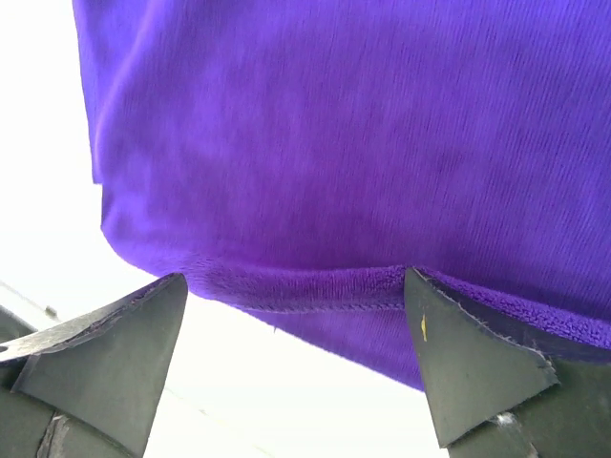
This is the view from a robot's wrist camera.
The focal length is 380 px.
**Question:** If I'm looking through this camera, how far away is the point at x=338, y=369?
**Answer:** Around 8 in.

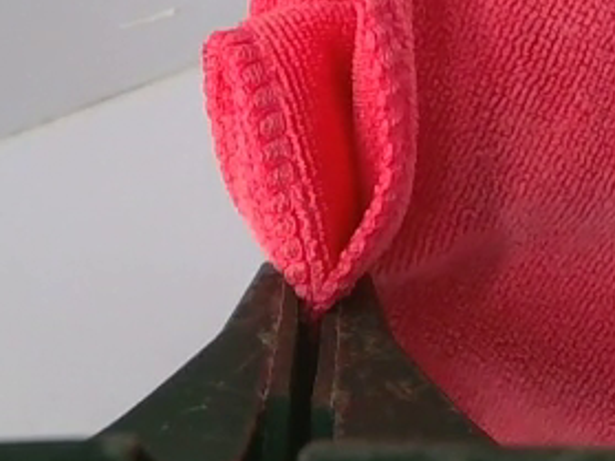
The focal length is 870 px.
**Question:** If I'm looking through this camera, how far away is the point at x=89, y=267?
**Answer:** Around 16 in.

